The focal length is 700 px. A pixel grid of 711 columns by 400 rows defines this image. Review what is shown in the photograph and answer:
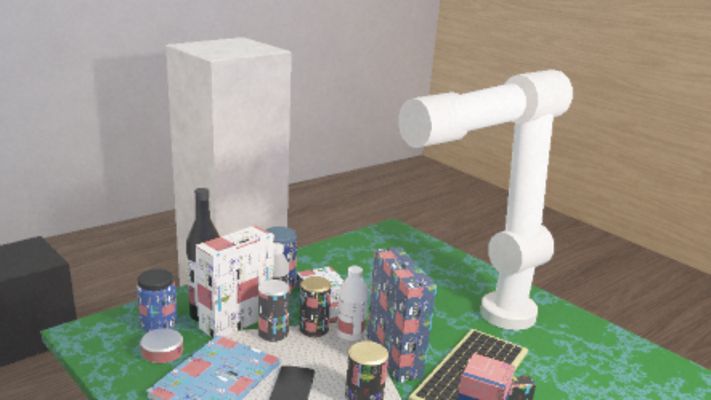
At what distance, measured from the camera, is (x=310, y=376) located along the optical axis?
53.27 inches

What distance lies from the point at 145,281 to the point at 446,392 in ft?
2.161

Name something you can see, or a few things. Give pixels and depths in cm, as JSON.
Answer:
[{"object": "phone", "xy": [291, 391], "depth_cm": 130.6}, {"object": "can", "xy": [273, 310], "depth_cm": 143.4}]

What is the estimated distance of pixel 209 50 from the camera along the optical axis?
2436mm

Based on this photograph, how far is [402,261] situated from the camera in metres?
1.389

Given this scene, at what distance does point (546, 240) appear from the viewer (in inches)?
61.11

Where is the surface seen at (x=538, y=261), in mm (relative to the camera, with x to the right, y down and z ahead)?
(400, 136, 1547)

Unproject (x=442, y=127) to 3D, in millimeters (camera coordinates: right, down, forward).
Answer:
(166, -137, 1377)

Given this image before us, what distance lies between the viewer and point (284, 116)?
2.572 metres

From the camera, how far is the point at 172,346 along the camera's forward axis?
1370mm

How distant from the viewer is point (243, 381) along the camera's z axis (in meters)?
1.310

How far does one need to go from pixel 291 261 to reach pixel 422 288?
437 mm

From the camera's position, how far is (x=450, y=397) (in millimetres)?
1312

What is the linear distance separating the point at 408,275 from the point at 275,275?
35.2 cm
